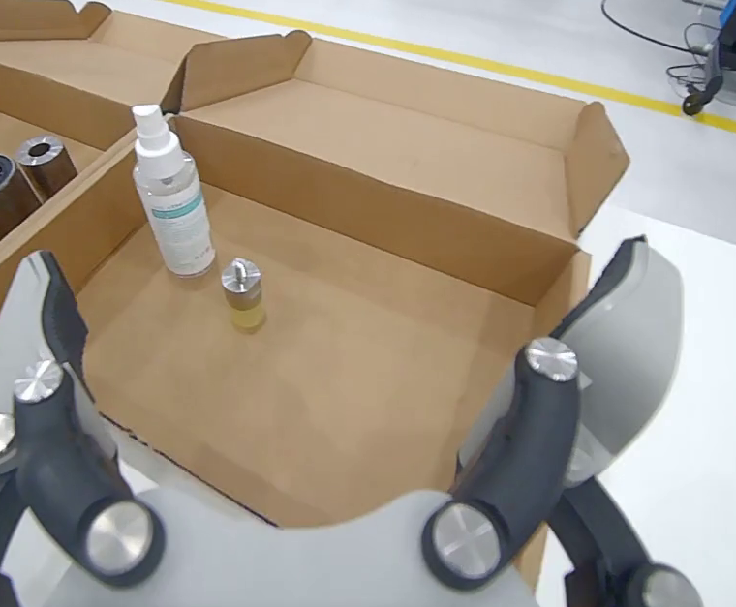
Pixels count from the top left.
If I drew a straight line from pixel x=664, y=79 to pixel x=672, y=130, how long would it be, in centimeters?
39
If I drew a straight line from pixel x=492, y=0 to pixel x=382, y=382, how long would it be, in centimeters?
262
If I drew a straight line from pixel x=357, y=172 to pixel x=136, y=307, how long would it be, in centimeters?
19
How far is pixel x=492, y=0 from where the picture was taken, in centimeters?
226
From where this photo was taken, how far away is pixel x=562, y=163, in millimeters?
435
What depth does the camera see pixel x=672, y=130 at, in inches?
66
